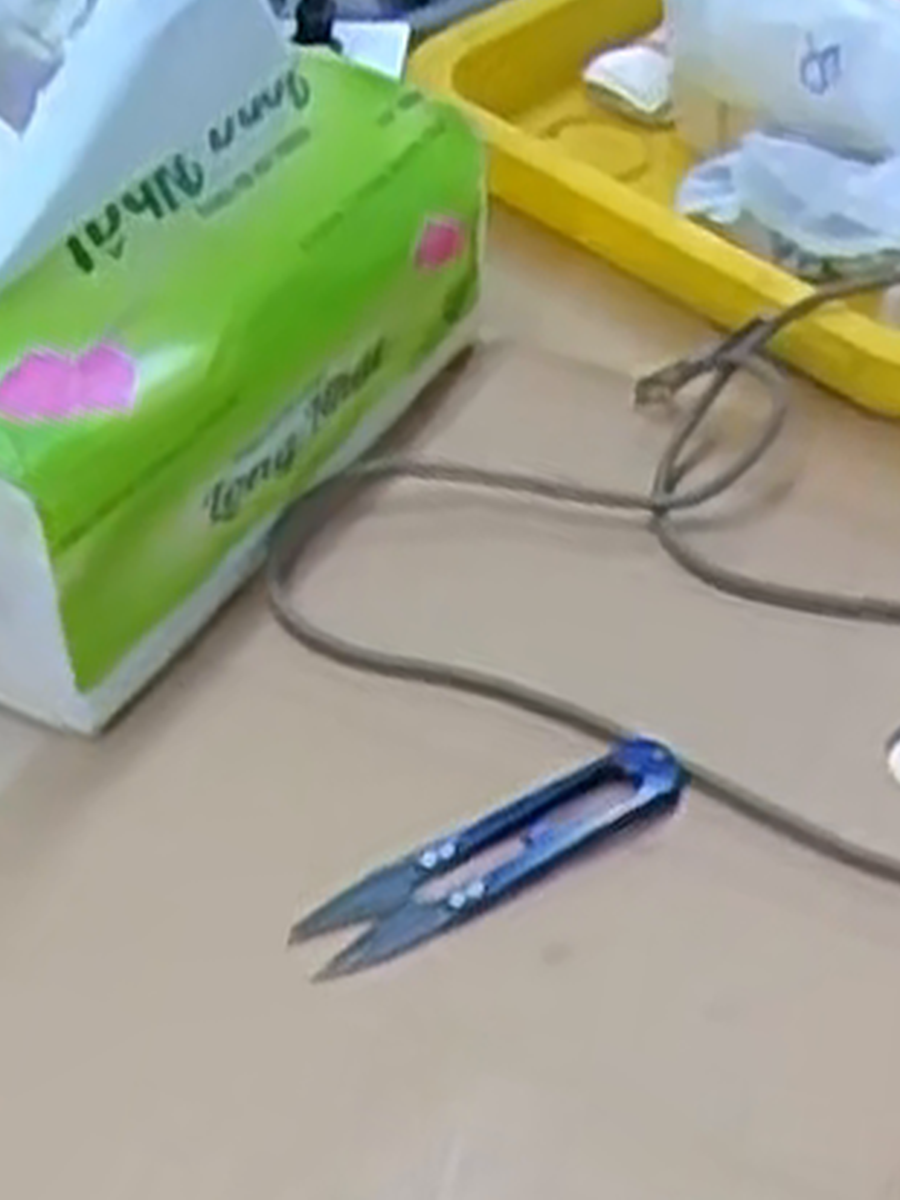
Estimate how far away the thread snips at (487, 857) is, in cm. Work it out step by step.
Opposite edges: (298, 942), (671, 750)
Real size ≈ 10.3 cm
Size in the image = √((671 - 298)² + (942 - 750)²) = 420 px
Focal length ≈ 2080 px
Depth = focal length × real size / size in the image = 2080 × 10.3 / 420 = 51.0 cm
